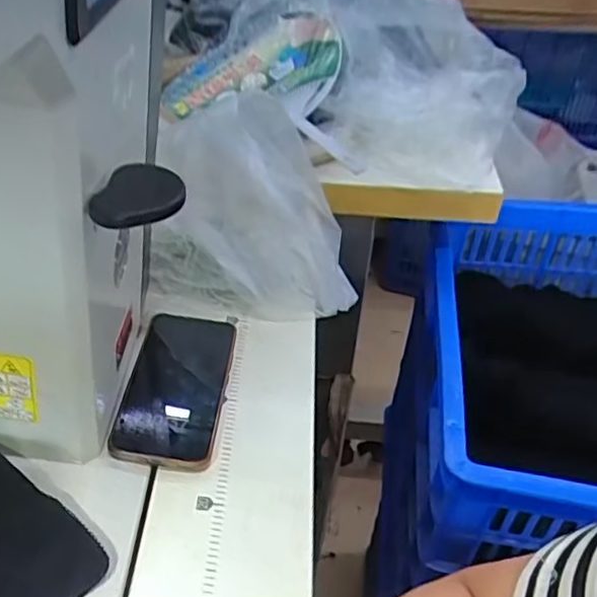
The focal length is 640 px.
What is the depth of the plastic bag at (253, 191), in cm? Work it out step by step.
Endpoints: (255, 91), (255, 317)
True size ≈ 20.5 cm
Size in the image = 317 − 91 = 226 px
Depth = focal length × true size / size in the image = 640 × 20.5 / 226 = 58.1 cm
